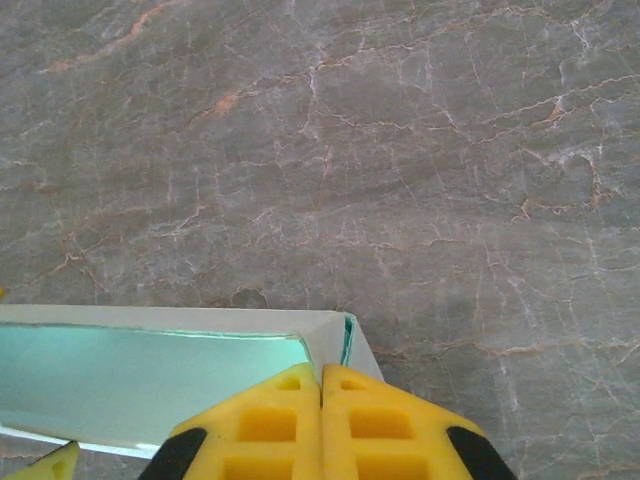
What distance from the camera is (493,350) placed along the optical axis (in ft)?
0.605

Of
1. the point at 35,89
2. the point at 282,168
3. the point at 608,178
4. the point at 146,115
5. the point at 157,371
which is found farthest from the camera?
the point at 35,89

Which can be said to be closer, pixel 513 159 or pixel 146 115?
pixel 513 159

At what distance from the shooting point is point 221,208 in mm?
243

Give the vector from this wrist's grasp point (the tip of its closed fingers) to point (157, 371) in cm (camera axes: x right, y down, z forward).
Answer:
(-5.2, 0.6, 2.7)

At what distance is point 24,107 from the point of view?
315 millimetres

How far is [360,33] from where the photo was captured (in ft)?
0.789

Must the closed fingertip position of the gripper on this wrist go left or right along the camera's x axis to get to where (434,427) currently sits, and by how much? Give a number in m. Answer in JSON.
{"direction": "right", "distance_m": 0.018}

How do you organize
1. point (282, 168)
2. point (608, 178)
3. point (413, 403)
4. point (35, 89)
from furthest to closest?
point (35, 89) → point (282, 168) → point (608, 178) → point (413, 403)

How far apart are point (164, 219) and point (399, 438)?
22.2 centimetres

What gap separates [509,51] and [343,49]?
0.313ft

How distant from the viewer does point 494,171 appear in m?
0.201

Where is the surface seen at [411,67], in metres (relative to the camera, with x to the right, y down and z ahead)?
(0.051, -0.098, 0.226)

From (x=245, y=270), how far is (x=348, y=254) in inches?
2.45

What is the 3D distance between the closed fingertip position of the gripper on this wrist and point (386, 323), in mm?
112

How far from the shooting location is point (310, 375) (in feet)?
0.274

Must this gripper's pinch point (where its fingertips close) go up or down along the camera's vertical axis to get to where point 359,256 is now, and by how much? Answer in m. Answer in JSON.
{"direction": "up", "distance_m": 0.025}

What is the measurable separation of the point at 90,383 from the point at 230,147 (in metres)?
0.163

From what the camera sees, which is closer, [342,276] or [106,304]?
[342,276]

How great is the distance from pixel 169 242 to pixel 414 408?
0.214 meters

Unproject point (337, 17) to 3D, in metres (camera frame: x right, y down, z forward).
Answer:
(0.009, -0.140, 0.248)

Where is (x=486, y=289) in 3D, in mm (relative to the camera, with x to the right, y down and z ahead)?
(79, 26, 191)

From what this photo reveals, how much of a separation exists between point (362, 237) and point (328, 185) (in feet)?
0.122

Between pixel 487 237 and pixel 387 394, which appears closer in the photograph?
pixel 387 394

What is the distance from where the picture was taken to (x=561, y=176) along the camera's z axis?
0.628ft

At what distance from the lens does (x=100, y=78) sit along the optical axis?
11.70 inches

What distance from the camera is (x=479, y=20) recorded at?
220 millimetres
